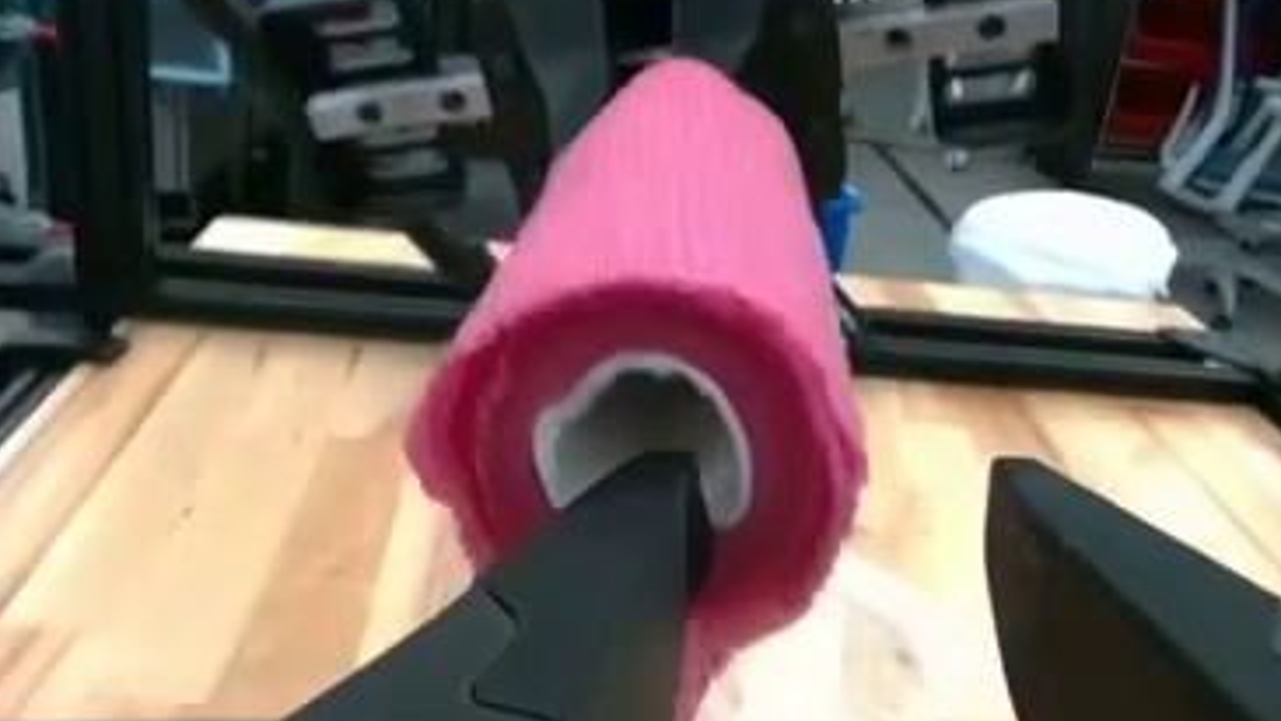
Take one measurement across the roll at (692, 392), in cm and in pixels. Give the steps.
Actual size ≈ 3.9 cm
Endpoints: (512, 249), (849, 517)
Apparent size = √((849 - 512)² + (517 - 249)²) = 431 px
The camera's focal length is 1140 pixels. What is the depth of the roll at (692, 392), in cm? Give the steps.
Distance from the camera = focal length × actual size / apparent size = 1140 × 3.9 / 431 = 10.3 cm
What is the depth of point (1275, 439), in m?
0.713
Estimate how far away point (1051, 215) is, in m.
2.032
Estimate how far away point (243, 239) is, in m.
0.759
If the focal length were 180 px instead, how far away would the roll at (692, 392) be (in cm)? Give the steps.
Distance from the camera = focal length × actual size / apparent size = 180 × 3.9 / 431 = 1.6 cm
